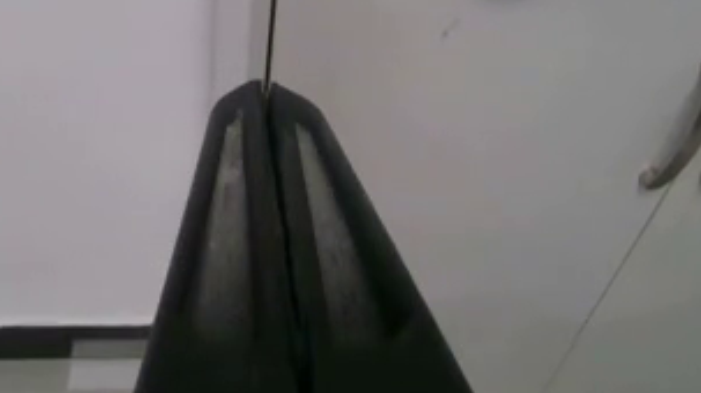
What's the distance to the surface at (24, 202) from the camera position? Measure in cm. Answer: 67.9
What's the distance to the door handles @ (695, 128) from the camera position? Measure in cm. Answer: 39.3
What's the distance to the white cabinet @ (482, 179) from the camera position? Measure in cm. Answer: 40.2
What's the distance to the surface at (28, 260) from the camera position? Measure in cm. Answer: 73.9
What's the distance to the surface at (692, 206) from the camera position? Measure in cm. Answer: 45.4
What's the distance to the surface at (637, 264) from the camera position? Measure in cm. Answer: 48.7
